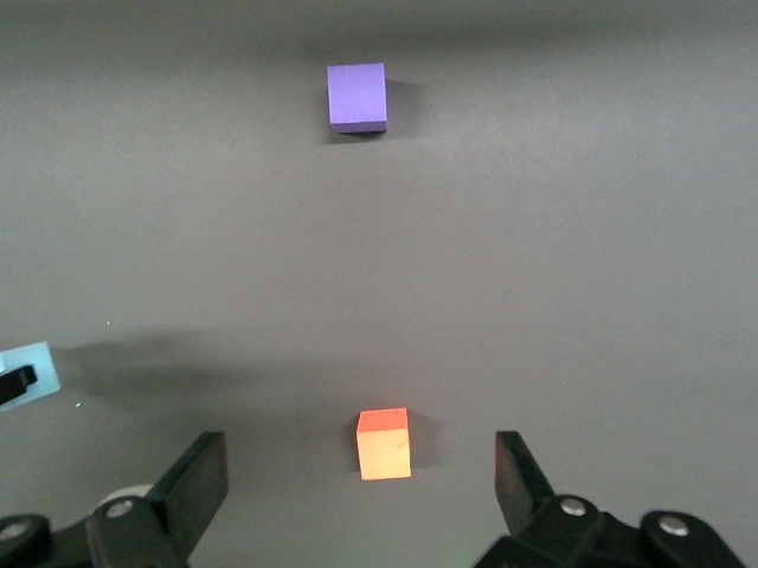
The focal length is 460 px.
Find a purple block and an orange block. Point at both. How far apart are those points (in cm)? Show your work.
Purple block: at (359, 96), depth ≈ 48.9 cm
Orange block: at (384, 444), depth ≈ 55.2 cm
Offset in the image plane ≈ 39.5 cm
Depth offset = 55.2 - 48.9 = 6.3 cm
Straight-line distance = sqrt(offset in the image plane^2 + depth offset^2) = sqrt(39.5^2 + 6.3^2) = 40.0 cm
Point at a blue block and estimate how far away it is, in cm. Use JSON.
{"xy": [45, 369], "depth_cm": 54.8}
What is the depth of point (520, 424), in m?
0.59
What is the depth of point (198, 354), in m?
0.59
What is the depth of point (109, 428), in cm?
61.6
